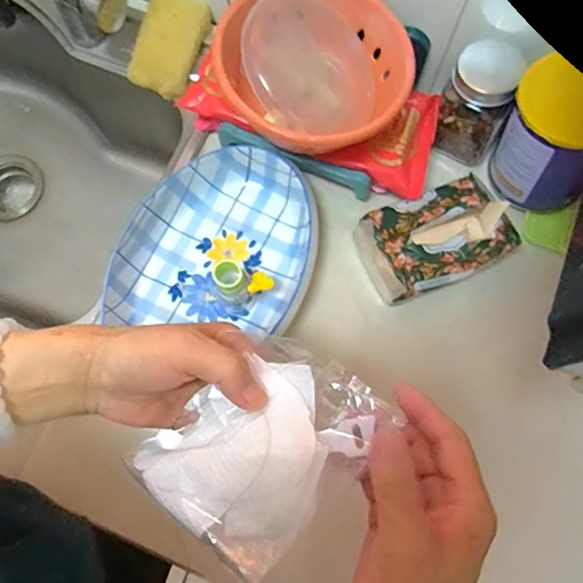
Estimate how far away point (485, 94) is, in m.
0.473
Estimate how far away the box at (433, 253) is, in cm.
48.5
